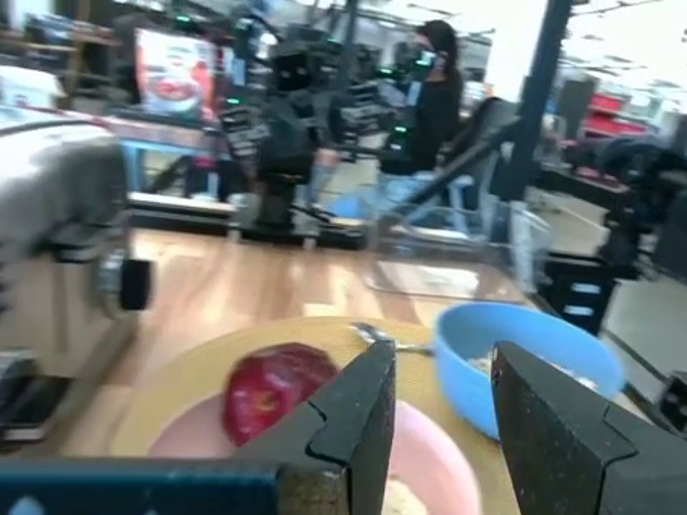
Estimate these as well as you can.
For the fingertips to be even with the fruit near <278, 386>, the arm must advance 15.2 centimetres.
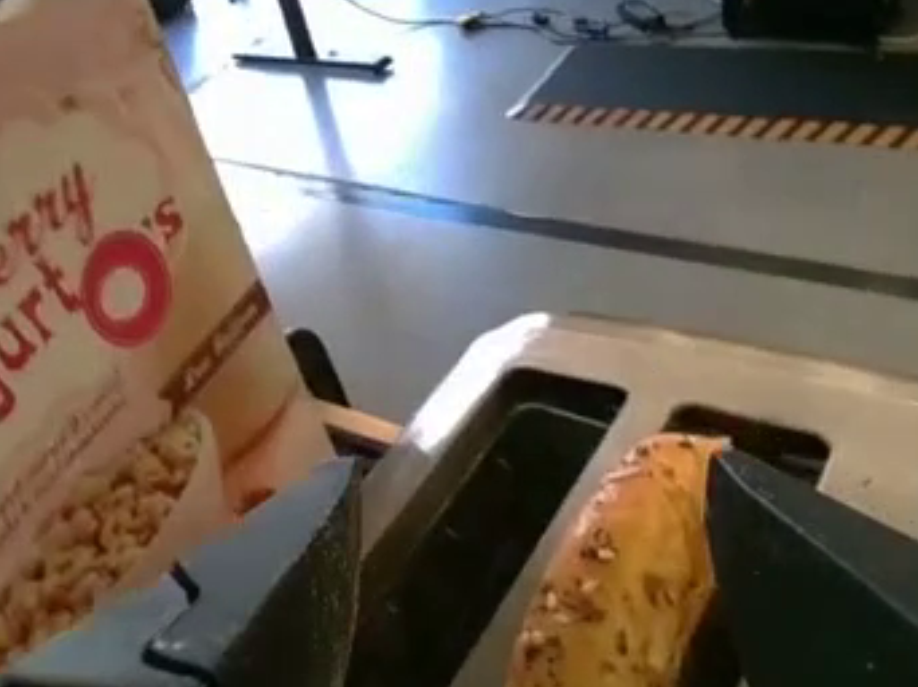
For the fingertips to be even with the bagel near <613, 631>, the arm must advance 3.0 centimetres.
